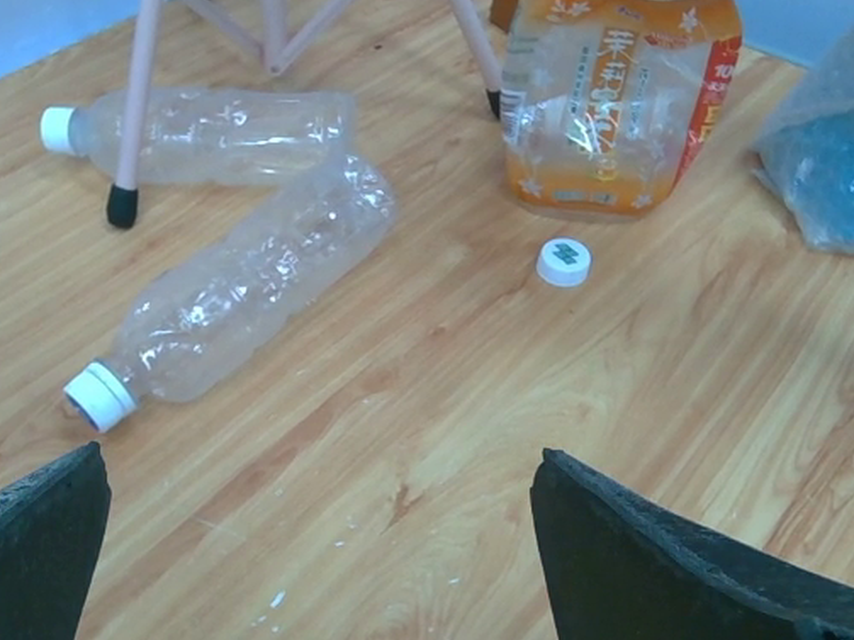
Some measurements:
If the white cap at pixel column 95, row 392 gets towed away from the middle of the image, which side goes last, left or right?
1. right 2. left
1.
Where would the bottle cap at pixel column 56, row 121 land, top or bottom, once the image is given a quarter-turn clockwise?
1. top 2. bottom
1.
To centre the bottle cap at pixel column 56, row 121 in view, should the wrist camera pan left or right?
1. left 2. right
1.
